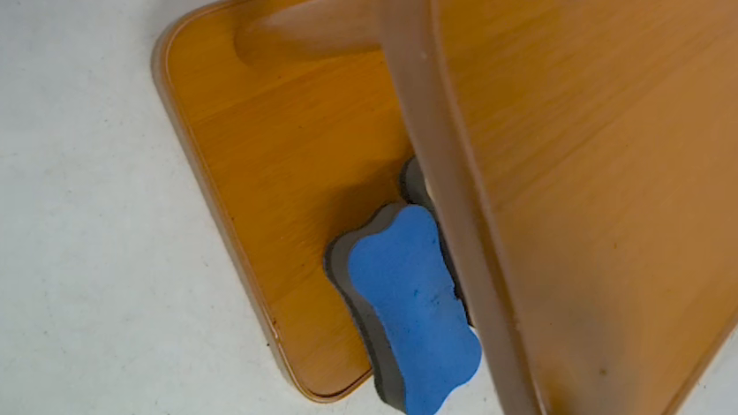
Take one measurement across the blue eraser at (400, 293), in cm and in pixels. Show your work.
Actual size: about 6.9 cm
Edges: (370, 221), (445, 398)
Apparent size = sqrt((445 - 370)^2 + (398 - 221)^2) = 192 px
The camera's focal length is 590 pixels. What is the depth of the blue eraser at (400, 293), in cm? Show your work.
Depth = focal length * actual size / apparent size = 590 * 6.9 / 192 = 21.2 cm
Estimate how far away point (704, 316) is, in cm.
12.1
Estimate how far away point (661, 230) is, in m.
0.112
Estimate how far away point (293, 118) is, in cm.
20.9
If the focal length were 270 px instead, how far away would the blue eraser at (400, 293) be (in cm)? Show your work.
Depth = focal length * actual size / apparent size = 270 * 6.9 / 192 = 9.7 cm
